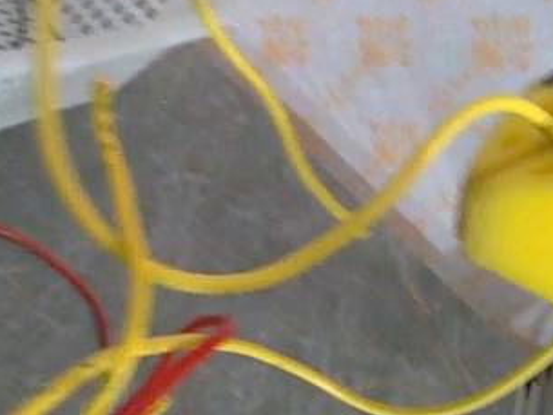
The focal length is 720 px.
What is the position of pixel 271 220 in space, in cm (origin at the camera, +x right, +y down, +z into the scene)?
(-0.5, 1.0, 53.6)

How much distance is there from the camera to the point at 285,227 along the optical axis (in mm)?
543

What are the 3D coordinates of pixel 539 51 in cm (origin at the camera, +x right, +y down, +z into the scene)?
(20.9, -12.5, 61.0)

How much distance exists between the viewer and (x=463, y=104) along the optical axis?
2.119 feet

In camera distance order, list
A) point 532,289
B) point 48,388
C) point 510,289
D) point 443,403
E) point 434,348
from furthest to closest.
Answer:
point 510,289, point 434,348, point 443,403, point 48,388, point 532,289

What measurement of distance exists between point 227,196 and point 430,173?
0.24 meters

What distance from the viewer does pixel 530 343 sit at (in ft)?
2.29

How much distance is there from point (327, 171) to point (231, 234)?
181 mm

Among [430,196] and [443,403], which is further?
[430,196]

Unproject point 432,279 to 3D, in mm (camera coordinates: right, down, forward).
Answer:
(132, 63, 631)

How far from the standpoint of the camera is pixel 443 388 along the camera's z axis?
53.2 centimetres

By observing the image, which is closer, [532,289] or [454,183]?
[532,289]

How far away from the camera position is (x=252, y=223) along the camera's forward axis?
0.52m

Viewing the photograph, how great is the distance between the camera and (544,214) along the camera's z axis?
127mm

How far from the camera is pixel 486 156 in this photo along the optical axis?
0.14 meters

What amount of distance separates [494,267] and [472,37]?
20.69 inches

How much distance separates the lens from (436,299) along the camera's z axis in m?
0.61

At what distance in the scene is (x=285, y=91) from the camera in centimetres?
70.1

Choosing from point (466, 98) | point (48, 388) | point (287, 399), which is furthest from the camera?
point (466, 98)

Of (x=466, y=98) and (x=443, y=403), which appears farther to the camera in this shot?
(x=466, y=98)

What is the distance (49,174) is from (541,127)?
1.107 ft

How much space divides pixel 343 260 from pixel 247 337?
0.15 m

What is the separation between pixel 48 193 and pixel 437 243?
41.0 cm
